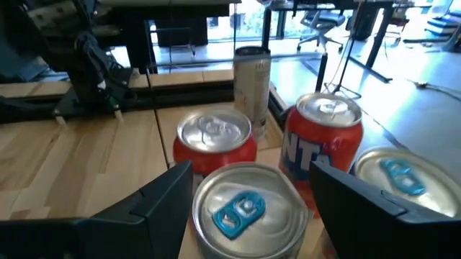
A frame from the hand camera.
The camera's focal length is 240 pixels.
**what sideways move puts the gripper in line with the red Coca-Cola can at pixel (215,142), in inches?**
1 to the left

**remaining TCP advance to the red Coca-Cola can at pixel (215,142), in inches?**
2

